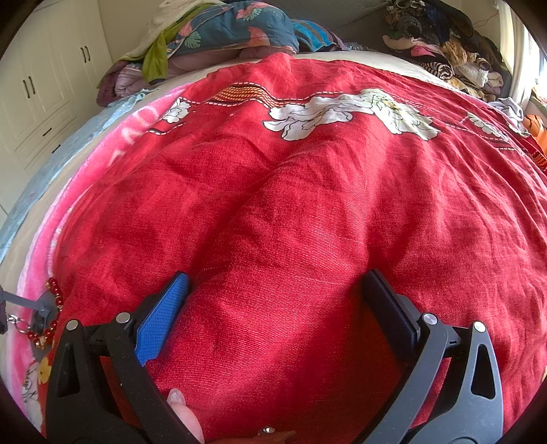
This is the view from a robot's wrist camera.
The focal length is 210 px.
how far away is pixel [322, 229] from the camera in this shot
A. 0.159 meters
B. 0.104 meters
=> B
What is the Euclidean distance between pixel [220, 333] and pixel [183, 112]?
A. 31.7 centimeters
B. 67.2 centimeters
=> A
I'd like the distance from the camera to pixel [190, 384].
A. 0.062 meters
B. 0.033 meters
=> A
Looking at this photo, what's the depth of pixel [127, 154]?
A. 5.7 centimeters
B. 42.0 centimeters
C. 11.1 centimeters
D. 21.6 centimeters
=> D
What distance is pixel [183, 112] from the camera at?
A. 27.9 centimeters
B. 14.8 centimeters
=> A
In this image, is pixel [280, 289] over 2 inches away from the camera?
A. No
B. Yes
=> B
